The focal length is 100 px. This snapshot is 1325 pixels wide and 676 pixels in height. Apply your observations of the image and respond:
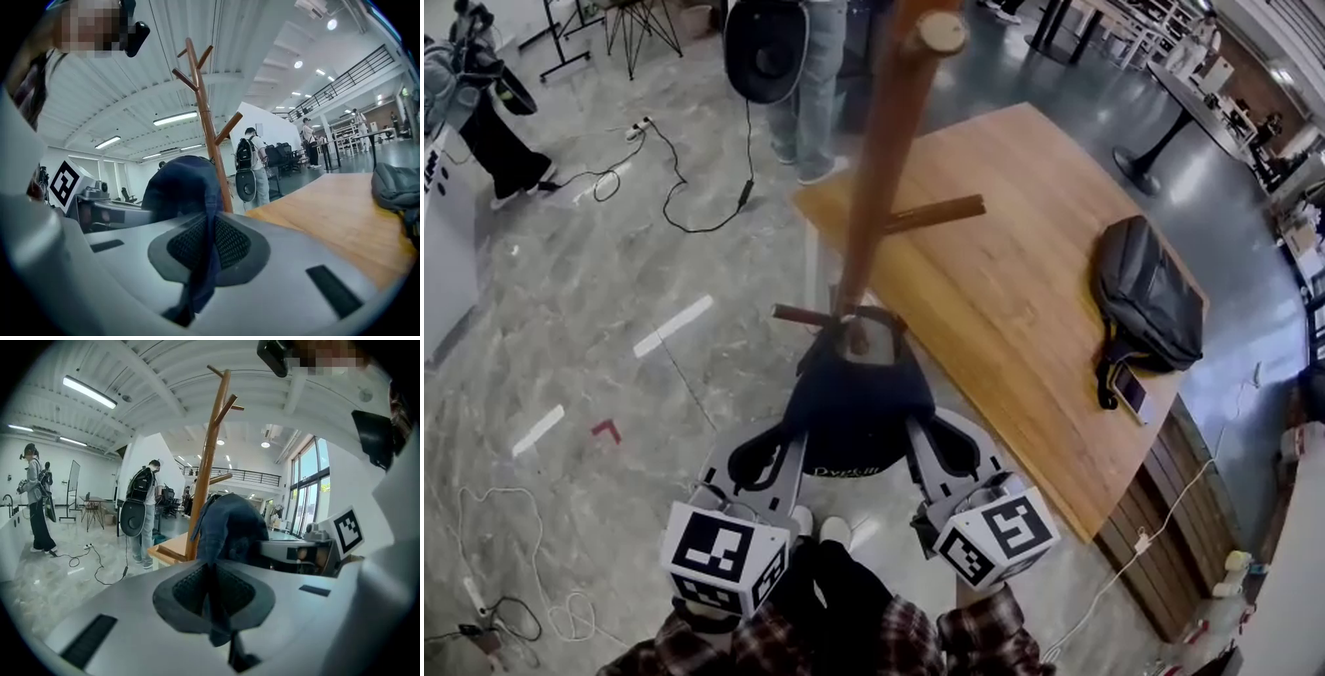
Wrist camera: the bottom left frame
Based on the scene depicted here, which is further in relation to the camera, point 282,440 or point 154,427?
point 282,440

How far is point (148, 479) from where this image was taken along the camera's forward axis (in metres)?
1.14

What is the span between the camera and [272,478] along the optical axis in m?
5.57

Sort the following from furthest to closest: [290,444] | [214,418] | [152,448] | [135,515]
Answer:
1. [290,444]
2. [152,448]
3. [135,515]
4. [214,418]

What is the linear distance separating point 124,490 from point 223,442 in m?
6.13

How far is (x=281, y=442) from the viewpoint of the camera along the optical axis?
421.3 centimetres

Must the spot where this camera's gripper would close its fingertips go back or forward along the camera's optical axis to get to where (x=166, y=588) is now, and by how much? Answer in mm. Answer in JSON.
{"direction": "back", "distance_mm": 53}

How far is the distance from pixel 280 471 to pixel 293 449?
166.5 centimetres

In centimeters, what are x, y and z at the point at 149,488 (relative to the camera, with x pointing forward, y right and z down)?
(115.1, -77.4, -26.1)

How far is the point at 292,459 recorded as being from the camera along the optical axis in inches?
178.67

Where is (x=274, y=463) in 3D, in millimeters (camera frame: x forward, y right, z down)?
(5387, 4197, -2913)

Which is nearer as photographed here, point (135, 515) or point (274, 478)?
point (135, 515)

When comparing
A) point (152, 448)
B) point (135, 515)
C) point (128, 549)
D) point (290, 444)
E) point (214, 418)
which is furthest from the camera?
point (290, 444)

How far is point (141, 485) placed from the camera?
1109 millimetres

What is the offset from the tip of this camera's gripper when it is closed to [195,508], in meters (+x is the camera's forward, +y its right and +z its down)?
(0.124, -0.042, -0.055)

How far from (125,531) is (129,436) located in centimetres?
306.2

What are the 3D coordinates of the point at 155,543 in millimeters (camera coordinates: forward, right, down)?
(1693, -1029, 653)

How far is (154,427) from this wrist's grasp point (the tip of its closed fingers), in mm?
3094

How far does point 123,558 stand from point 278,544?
7.000ft

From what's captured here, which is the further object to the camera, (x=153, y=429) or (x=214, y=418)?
(x=153, y=429)

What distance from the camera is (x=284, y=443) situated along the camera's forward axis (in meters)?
4.14

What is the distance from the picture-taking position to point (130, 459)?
2.05m

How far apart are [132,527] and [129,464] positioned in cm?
202.9

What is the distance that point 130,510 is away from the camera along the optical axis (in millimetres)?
1091

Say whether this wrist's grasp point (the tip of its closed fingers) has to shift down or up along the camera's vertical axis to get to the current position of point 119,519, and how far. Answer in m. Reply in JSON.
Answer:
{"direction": "down", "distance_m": 0.202}

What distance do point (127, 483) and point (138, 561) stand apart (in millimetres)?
2049

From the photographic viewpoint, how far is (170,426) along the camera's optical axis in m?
1.79
